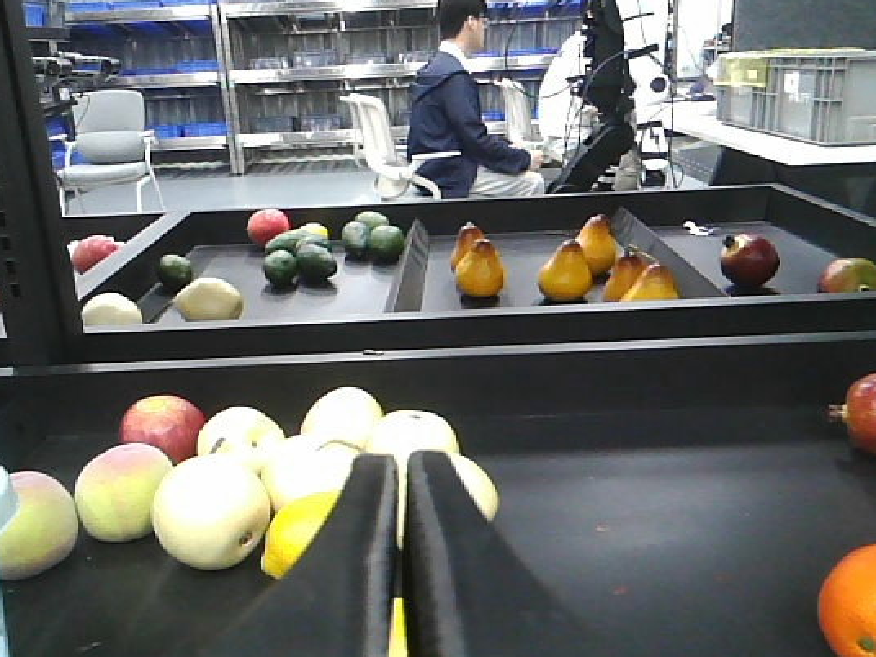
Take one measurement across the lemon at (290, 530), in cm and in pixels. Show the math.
True size ≈ 6.5 cm
Edge pixels: (263, 569), (318, 492)
Size in pixels = √((318 − 263)² + (569 − 492)²) = 95 px
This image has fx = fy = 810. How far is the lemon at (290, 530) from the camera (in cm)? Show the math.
Depth = focal length × true size ÷ size in pixels = 810 × 6.5 ÷ 95 = 55.4 cm
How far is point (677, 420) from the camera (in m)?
0.810
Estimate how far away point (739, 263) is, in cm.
116.3
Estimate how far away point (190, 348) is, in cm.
93.0
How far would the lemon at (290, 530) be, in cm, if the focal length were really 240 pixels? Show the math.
Depth = focal length × true size ÷ size in pixels = 240 × 6.5 ÷ 95 = 16.4 cm
